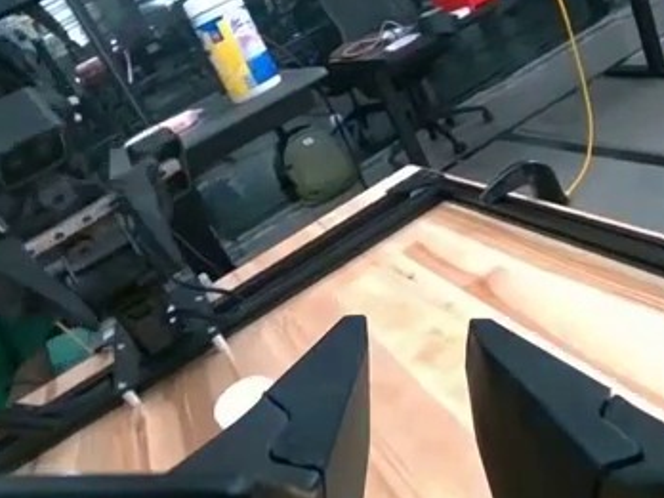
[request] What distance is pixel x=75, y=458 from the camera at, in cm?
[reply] approx. 62.2 centimeters
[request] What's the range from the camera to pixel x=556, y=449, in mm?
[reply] approx. 67 millimeters
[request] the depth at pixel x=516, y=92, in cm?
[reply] approx. 365.1 centimeters
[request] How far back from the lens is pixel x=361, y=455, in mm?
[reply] approx. 91 millimeters
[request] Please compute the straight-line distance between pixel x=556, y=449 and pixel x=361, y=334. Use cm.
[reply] approx. 3.8 centimeters
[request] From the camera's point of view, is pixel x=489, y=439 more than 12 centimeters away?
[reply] no
